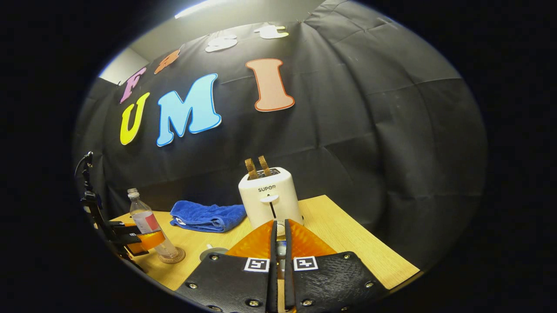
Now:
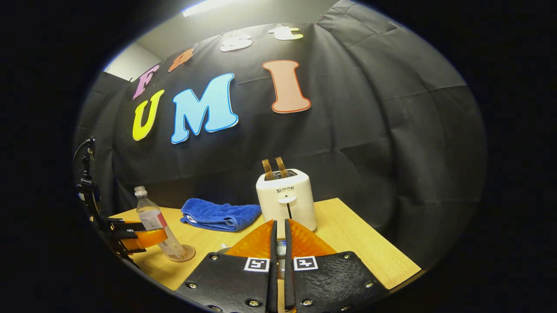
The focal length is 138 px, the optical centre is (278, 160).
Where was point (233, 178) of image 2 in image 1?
[219, 178]
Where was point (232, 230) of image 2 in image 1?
[219, 231]
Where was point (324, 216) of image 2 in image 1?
[311, 214]
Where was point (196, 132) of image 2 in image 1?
[180, 134]
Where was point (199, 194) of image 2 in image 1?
[186, 196]
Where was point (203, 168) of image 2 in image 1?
[189, 169]
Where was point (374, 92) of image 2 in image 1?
[359, 88]
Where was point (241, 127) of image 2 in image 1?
[224, 127]
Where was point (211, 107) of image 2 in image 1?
[195, 108]
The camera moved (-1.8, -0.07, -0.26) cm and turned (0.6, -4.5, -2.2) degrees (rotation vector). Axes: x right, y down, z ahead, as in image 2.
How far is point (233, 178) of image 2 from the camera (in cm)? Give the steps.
In image 1: (219, 178)
Lens distortion: small
With the camera's turn undone = (219, 178) rotated by (-0.6, 4.5, 2.2) degrees = (231, 177)
Disparity in x = 231 − 233 = -2 px, too small to triangulate
Depth by eye ≈ 52.8 cm
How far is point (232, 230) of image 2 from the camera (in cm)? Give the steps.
In image 1: (219, 231)
Lens distortion: too large to triangulate
Depth by eye ≈ 34.2 cm
